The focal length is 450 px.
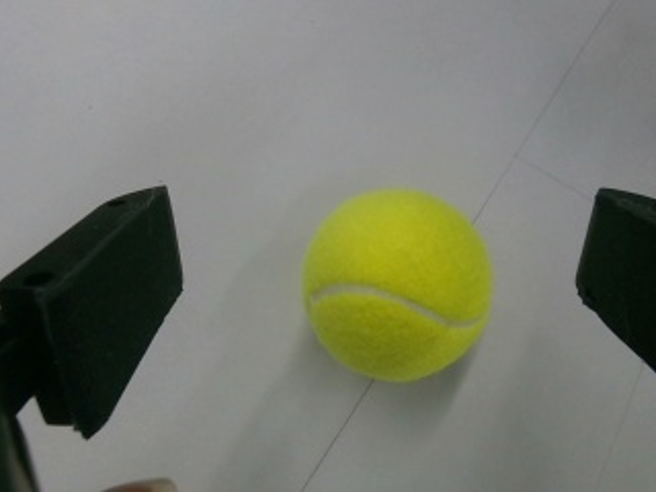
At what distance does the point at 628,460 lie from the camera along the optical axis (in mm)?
165

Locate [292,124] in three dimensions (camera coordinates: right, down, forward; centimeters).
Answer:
(-1.8, -6.2, 22.7)

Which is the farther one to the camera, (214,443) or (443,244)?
(214,443)

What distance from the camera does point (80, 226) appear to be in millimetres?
78

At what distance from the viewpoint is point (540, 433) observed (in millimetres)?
168

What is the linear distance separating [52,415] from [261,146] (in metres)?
0.170

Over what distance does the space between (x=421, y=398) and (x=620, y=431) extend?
0.081 meters

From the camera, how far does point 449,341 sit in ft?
0.438

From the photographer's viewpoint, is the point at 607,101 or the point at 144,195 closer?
the point at 144,195

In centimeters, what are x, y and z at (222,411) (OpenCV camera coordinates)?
(-3.9, 6.2, 16.8)

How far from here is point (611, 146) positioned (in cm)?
23.2

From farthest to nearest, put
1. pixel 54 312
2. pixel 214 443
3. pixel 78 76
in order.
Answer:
pixel 78 76 > pixel 214 443 > pixel 54 312

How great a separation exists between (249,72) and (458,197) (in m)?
0.130

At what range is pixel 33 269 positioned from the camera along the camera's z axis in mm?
66

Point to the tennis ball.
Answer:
(396, 283)

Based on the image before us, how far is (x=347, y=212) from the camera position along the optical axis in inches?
5.64

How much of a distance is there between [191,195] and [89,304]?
0.145m

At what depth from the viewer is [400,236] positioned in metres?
0.131
